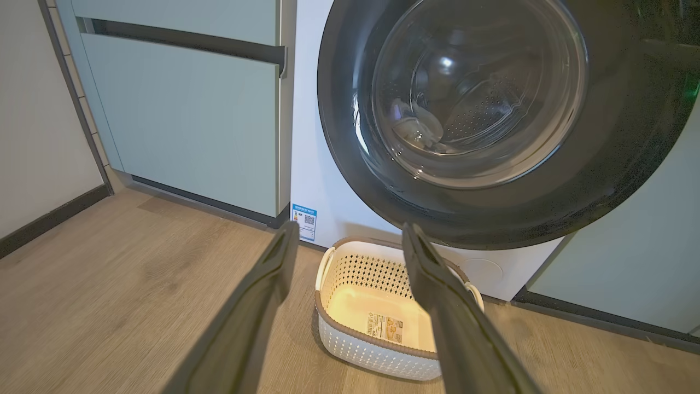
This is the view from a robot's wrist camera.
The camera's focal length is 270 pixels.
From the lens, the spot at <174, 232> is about 753 millimeters away.
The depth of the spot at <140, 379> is 460 millimeters.
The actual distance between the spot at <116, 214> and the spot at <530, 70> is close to 1071 millimeters.
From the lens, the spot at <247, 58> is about 532 millimeters away.
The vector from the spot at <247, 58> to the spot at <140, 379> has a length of 629 millimeters.
